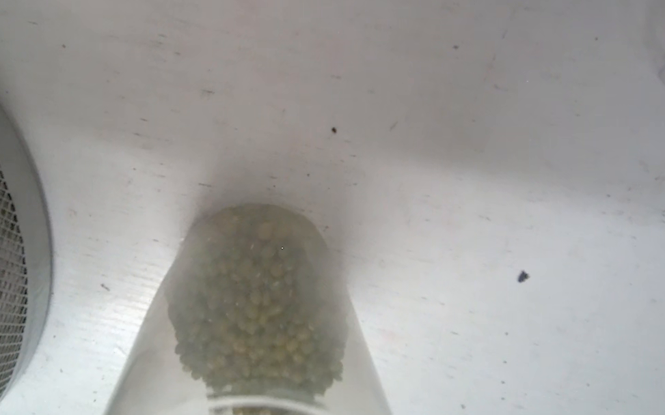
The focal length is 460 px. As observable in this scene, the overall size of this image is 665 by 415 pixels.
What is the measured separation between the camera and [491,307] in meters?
0.186

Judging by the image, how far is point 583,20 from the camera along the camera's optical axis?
0.165 metres

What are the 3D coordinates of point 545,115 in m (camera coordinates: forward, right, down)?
(0.171, 0.071, -0.030)

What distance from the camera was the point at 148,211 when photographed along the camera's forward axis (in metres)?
0.164

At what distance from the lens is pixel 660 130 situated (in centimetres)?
17.7

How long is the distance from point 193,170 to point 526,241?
124mm

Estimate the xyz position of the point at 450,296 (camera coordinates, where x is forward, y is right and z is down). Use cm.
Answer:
(18.4, 4.3, 3.2)

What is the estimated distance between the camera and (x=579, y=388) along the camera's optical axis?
19.8cm

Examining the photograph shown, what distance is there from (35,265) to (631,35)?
21.7cm

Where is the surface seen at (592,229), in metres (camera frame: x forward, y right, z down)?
(0.183, 0.091, 0.007)

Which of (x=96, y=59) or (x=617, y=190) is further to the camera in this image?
(x=617, y=190)

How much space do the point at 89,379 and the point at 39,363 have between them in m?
0.022

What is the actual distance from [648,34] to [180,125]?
15.8cm

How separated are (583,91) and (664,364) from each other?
106 mm

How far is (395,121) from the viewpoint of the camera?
16.6cm

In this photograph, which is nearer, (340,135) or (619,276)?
(340,135)

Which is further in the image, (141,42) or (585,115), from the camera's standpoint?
(585,115)

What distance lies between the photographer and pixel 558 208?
0.590 feet

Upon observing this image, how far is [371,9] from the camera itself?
15.7 centimetres

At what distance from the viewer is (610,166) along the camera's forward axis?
7.01 inches

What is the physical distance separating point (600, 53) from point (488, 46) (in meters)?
0.037
